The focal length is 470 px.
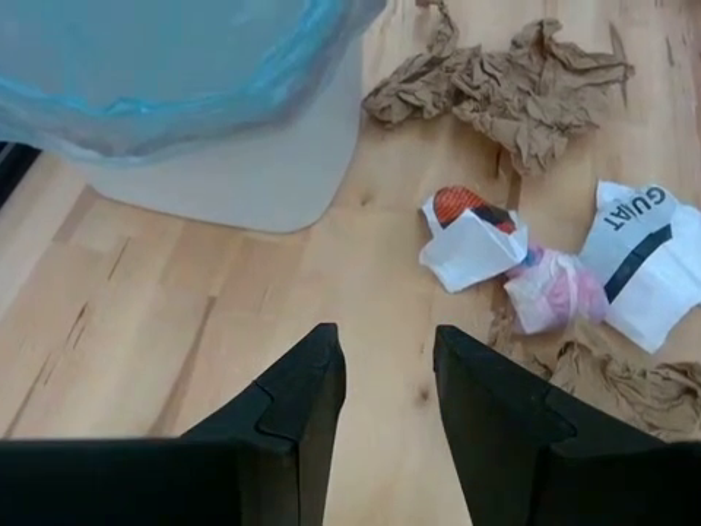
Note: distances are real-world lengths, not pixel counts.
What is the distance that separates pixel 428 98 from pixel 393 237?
0.385 feet

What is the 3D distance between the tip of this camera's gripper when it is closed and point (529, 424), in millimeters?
48

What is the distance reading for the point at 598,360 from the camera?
9.73 inches

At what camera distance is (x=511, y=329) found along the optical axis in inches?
10.69

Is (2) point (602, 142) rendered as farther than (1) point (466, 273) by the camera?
Yes

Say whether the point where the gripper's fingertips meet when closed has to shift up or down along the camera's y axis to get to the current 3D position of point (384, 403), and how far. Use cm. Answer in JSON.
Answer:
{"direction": "down", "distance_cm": 5.8}

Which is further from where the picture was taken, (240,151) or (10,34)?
(240,151)

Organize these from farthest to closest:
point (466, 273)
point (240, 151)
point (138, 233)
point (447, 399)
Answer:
point (138, 233) > point (466, 273) > point (240, 151) > point (447, 399)

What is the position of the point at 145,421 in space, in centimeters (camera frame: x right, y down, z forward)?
(-11.5, 8.9, 26.2)

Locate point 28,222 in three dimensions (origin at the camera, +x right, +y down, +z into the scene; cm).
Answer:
(-23.3, -2.9, 33.8)

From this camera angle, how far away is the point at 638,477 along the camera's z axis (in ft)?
0.143

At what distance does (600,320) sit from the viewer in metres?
0.267

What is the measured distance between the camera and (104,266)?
317 mm

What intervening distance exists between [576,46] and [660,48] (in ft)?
0.231

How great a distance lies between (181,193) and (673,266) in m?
0.293

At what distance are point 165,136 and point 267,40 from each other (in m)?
0.065

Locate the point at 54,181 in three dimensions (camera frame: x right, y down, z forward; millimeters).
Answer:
(-223, -61, 354)

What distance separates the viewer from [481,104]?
13.81 inches

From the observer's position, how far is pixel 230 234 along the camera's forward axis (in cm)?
32.0

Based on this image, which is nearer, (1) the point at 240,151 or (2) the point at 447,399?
(2) the point at 447,399

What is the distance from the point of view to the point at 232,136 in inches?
8.58

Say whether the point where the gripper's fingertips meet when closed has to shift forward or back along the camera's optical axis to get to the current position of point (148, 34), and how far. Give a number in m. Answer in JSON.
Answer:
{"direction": "forward", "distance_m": 0.066}

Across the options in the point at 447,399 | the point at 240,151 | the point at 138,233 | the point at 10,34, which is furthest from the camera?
the point at 138,233

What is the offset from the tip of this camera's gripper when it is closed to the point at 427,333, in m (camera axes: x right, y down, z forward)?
(0.036, 0.022, 0.170)

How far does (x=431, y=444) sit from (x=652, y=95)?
31.3 centimetres

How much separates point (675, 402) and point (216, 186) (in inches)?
10.81

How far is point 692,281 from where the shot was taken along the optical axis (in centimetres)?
25.8
